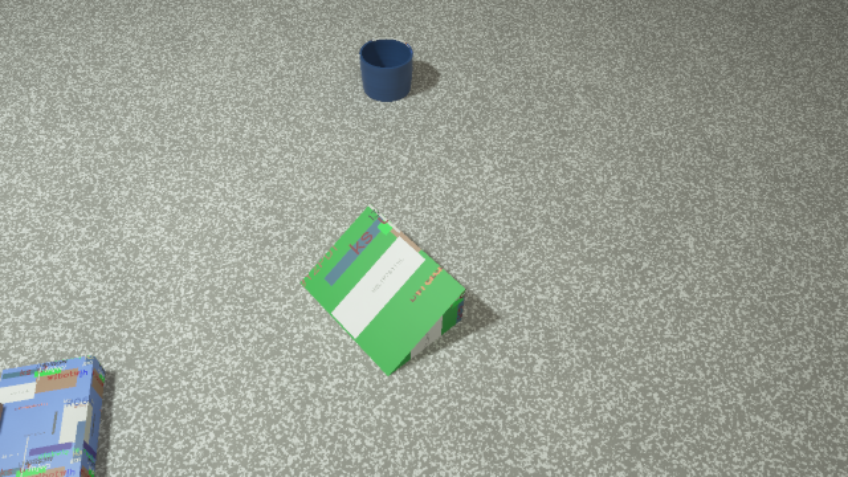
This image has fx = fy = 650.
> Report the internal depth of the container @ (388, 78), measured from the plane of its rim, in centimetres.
roughly 3.5 cm
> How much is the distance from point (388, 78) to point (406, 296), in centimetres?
roughly 22.8 cm
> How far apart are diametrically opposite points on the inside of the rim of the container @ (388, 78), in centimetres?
roughly 4.4 cm
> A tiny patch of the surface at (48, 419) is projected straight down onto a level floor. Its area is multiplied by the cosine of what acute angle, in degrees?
roughly 0°
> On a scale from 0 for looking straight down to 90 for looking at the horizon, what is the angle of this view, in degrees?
roughly 40°
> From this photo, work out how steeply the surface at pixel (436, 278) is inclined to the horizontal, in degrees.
roughly 29°
